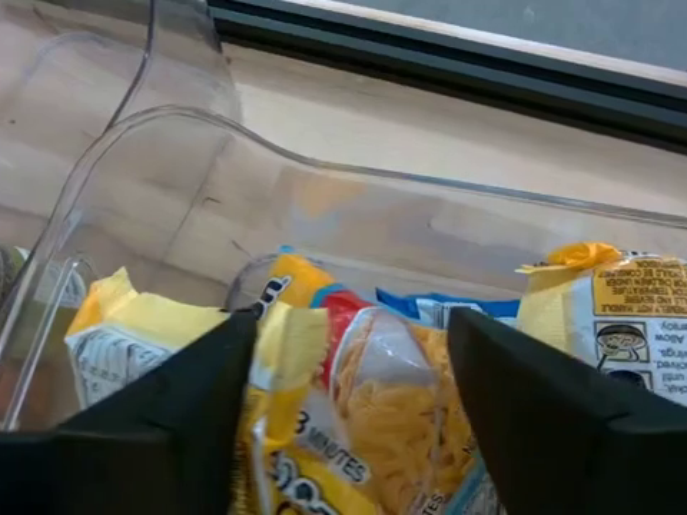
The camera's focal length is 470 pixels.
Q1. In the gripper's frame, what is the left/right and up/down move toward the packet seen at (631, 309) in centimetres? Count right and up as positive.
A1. [+6, +1]

